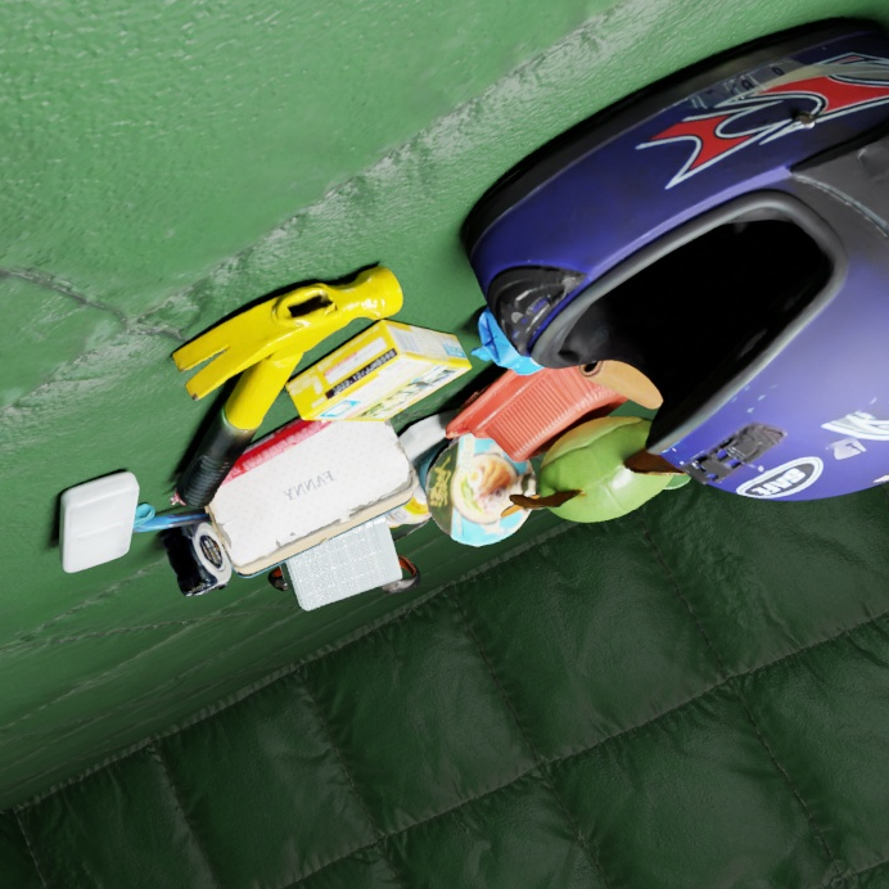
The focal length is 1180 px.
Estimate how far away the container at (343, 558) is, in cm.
124.1
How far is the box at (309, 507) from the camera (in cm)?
96.9
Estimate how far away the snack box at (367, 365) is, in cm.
85.1
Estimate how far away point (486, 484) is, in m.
1.14
